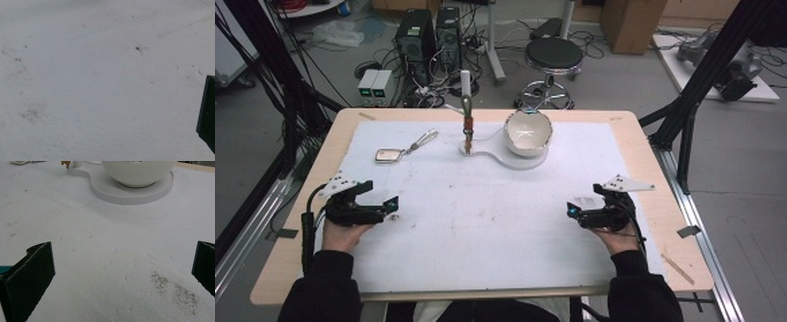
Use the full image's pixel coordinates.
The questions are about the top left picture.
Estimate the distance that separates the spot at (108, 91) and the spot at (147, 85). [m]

0.036 metres

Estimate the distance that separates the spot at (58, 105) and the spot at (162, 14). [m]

0.192 metres

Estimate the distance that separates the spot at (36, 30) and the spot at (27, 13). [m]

0.031 metres

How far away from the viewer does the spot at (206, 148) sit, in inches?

7.4 inches

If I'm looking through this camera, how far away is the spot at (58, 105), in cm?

17.7 centimetres

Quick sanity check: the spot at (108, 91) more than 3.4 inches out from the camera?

yes

